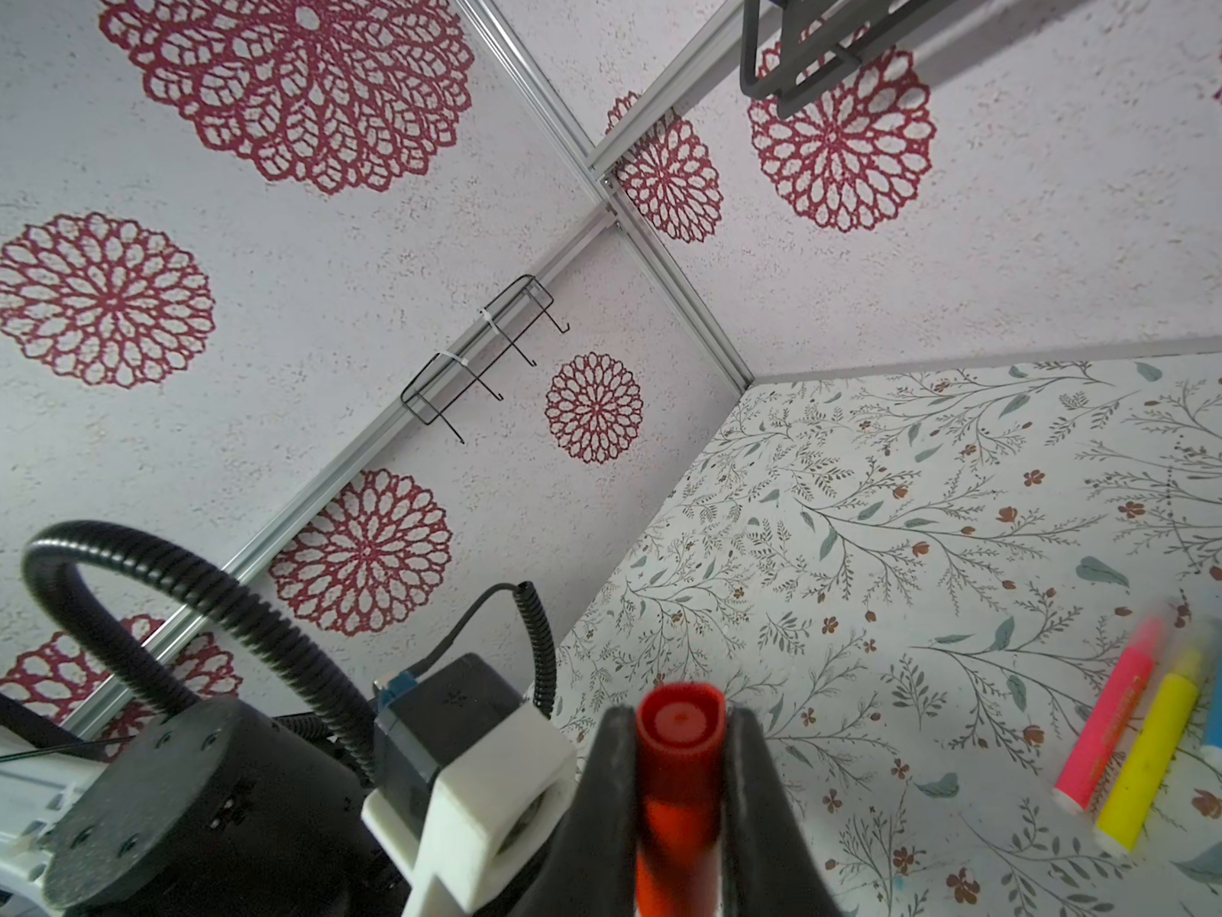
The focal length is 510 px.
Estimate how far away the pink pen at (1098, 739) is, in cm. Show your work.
Actual span ≈ 12.7 cm
Edges: (1064, 809), (1159, 615)
Span in pixels = √((1159 - 1064)² + (809 - 615)²) = 216 px
Depth = focal length · actual span / span in pixels = 510 · 12.7 / 216 = 30.0 cm
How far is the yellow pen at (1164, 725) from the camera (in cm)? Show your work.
Actual span ≈ 14.0 cm
Edges: (1107, 851), (1212, 620)
Span in pixels = √((1212 - 1107)² + (851 - 620)²) = 254 px
Depth = focal length · actual span / span in pixels = 510 · 14.0 / 254 = 28.1 cm
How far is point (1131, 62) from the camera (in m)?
0.365
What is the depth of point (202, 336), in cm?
58.7
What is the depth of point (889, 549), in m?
0.488
